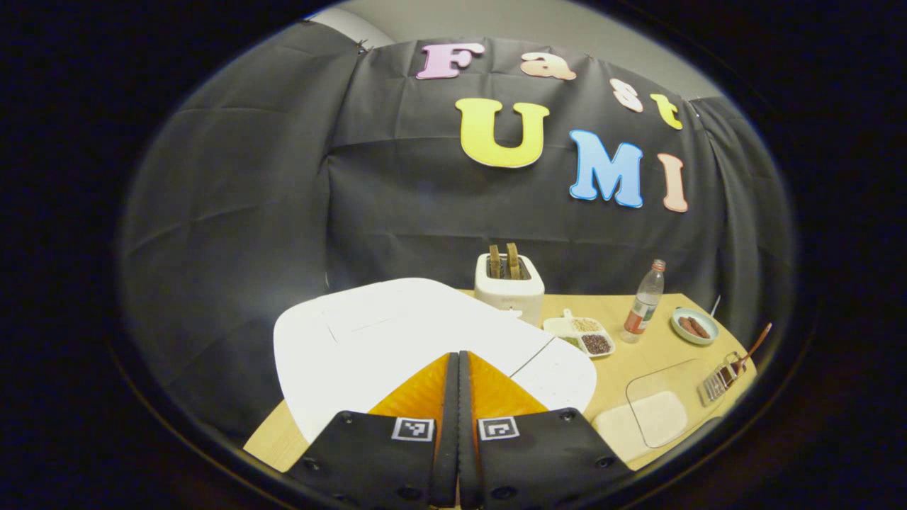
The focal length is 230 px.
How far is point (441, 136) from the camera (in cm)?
69.6
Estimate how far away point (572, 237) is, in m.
0.745
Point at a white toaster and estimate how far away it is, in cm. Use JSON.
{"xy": [511, 295], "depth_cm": 39.9}
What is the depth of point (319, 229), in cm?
79.2
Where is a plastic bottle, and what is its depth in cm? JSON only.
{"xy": [638, 323], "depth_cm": 39.2}
